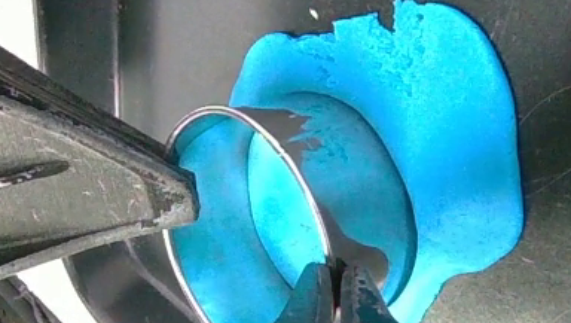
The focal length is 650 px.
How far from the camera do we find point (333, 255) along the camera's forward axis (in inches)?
5.53

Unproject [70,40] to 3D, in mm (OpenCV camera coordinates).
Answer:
(-81, -46, 253)

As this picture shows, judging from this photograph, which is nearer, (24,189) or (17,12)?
(24,189)

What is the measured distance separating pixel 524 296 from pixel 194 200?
0.091 meters

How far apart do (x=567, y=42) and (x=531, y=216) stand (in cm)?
4.0

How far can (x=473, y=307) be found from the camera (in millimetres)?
160

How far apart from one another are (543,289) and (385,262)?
38 mm

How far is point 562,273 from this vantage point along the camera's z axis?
139mm

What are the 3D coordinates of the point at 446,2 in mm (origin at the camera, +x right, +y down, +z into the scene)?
(37, -36, 145)

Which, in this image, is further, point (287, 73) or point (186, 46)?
point (186, 46)

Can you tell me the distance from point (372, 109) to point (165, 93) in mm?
101

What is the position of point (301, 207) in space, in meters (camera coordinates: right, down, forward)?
(0.005, 0.013, 0.185)

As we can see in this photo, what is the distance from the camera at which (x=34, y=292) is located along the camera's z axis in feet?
1.323

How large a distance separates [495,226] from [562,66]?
0.040m

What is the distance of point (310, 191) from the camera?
0.145 m

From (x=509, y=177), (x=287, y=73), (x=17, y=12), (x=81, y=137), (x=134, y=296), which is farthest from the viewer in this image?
(x=17, y=12)

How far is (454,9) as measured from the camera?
5.64 inches

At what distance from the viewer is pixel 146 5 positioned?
23.7cm

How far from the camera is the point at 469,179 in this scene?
0.486 feet

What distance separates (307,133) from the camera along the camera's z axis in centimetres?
15.8

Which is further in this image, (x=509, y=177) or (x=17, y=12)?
(x=17, y=12)

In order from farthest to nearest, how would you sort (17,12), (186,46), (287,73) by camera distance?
(17,12) → (186,46) → (287,73)

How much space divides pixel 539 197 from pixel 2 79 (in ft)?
0.416
